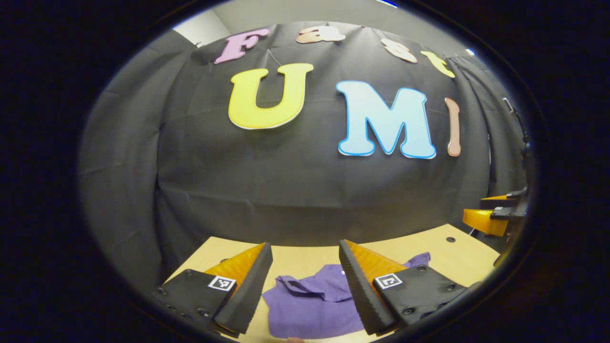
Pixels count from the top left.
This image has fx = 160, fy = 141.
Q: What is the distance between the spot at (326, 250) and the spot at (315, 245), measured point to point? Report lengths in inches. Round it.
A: 2
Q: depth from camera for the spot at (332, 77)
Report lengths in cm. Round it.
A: 51
